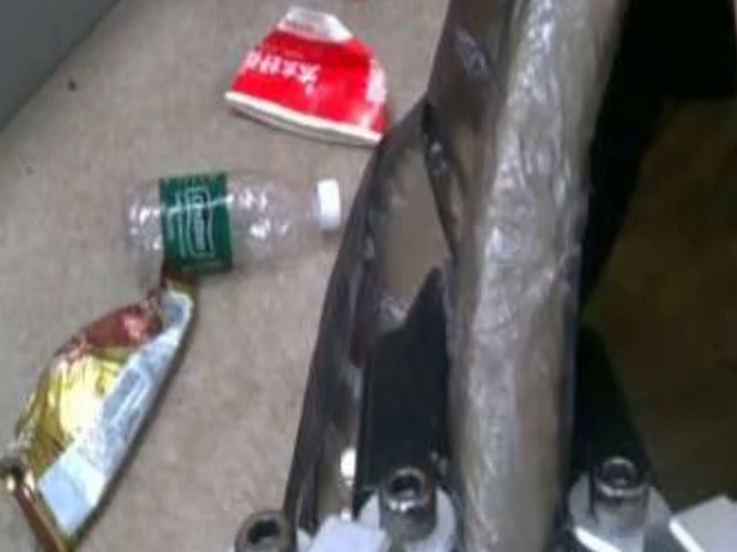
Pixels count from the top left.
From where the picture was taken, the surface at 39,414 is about 50.7 centimetres away.
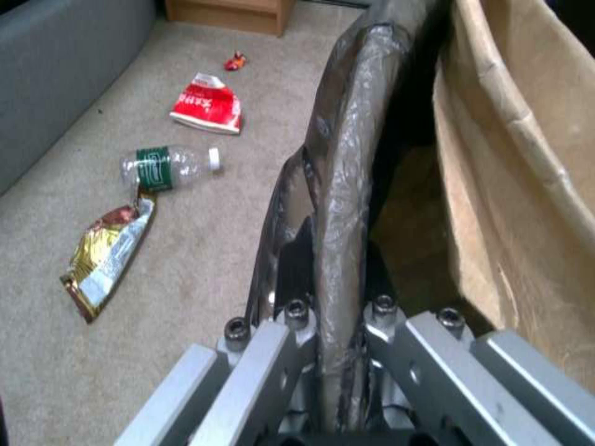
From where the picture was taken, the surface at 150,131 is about 69.7 centimetres away.
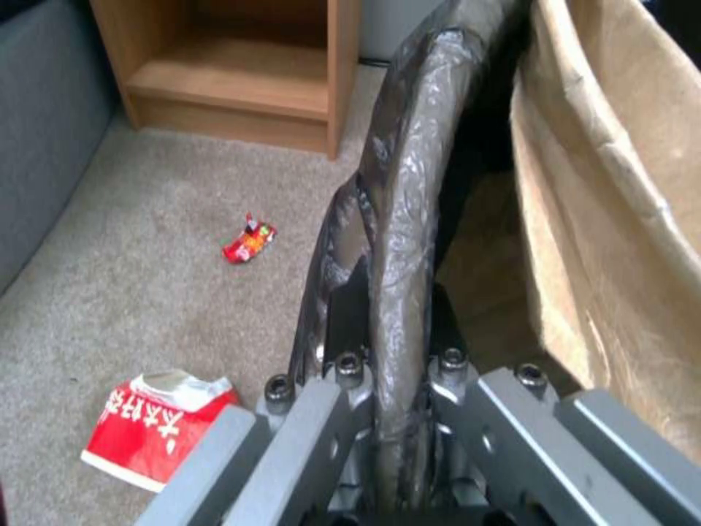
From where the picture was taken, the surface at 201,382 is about 38.3 centimetres away.
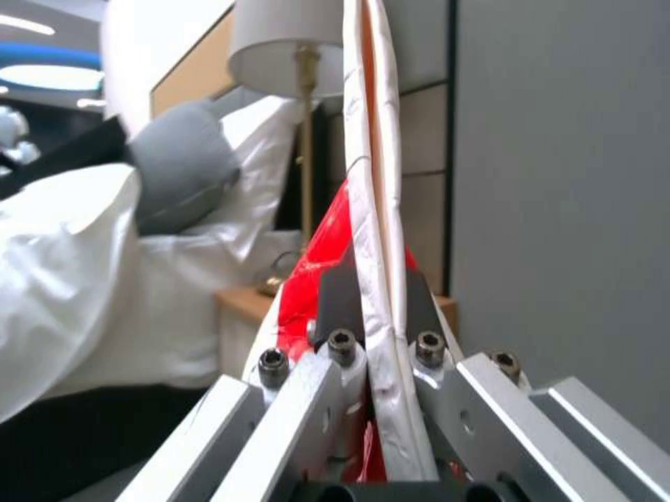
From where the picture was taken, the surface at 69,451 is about 57.0 centimetres away.
